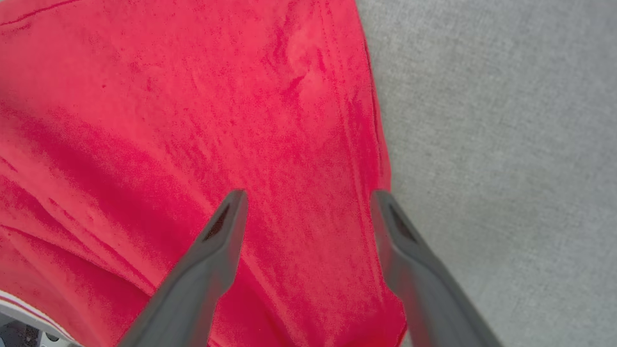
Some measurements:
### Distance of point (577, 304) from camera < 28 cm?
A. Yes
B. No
A

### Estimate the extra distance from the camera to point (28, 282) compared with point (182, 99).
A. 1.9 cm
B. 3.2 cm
B

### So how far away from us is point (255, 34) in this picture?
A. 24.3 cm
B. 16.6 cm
B

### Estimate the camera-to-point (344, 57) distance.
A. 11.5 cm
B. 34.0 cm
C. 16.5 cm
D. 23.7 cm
C

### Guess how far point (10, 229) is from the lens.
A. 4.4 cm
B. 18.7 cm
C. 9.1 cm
B

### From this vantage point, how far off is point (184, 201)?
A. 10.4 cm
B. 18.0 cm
B

